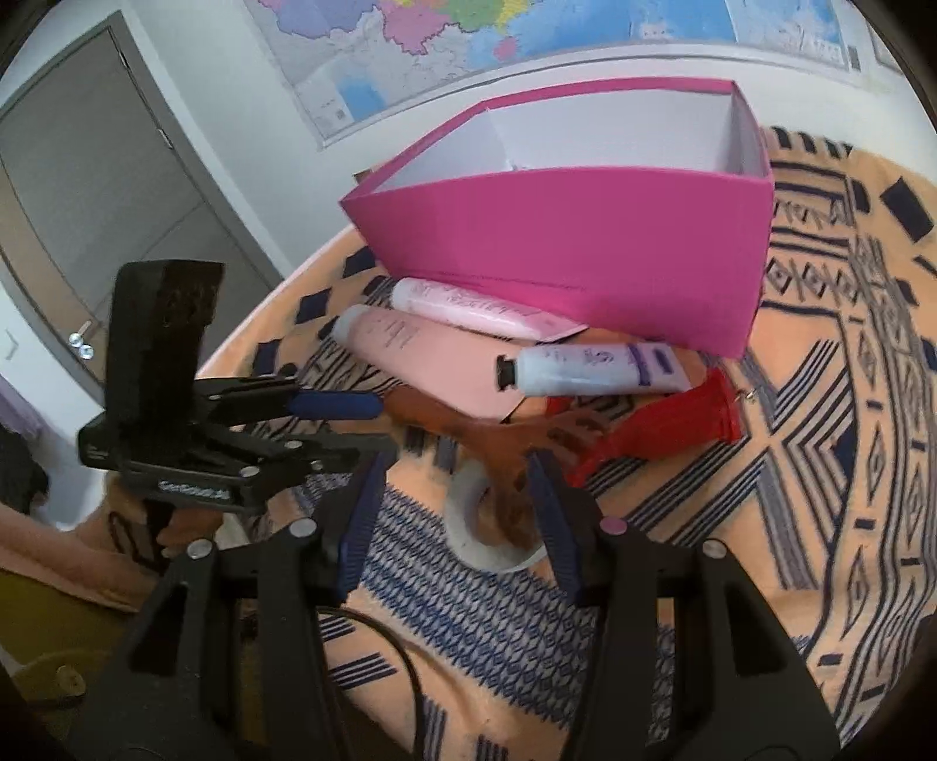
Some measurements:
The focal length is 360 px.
Printed on a clear overhead transparency and flipped over, which side of the red tube near (662, 431) would the peach tube near (434, 363) show up on, left or right?
right

Pulling a string tight with the red tube near (662, 431) as the anchor and the pale tube near (469, 308) as the far end, which way does it stretch in the image, left or right?
left

If the photo is rotated 90 degrees clockwise, which ends up farther right: the pale tube near (469, 308) or the tape roll near (469, 527)?
the pale tube

Suppose the pale tube near (469, 308) and the tape roll near (469, 527) were aligned directly in front of the lens, one behind the other. Which would be hidden, the tape roll near (469, 527) or the pale tube near (469, 308)?
the pale tube

If this were one lens of a stereo pair, which would show the larger disparity between left and right images: the pale tube near (469, 308) or the tape roll near (469, 527)?
the tape roll

